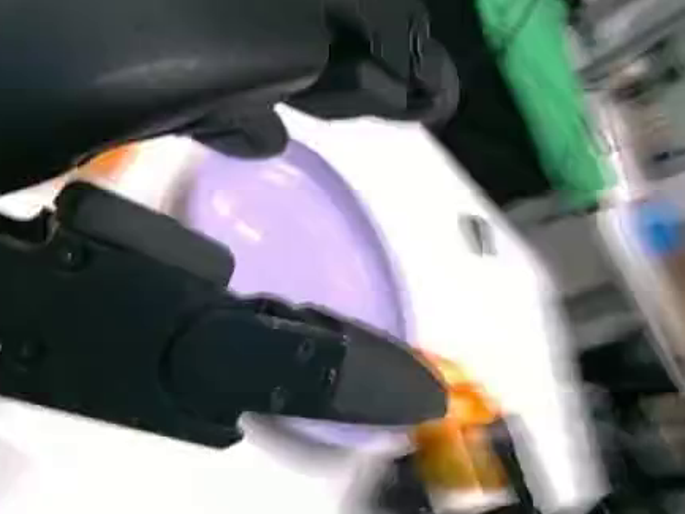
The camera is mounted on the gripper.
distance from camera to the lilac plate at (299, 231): 409 mm
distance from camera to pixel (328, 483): 349 mm
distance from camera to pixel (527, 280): 809 mm
